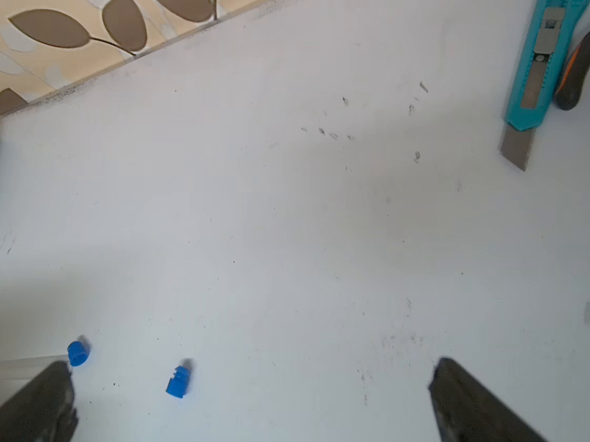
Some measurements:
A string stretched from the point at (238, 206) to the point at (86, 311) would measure 20.8 cm.
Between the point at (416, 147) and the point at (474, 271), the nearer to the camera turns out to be the point at (474, 271).
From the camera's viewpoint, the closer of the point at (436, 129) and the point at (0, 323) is the point at (436, 129).
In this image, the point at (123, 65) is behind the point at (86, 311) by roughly 14.6 cm.
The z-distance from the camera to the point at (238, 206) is 35.8 cm.
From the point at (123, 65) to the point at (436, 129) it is 48.0 cm.
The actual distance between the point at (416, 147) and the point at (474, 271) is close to 10.3 cm.
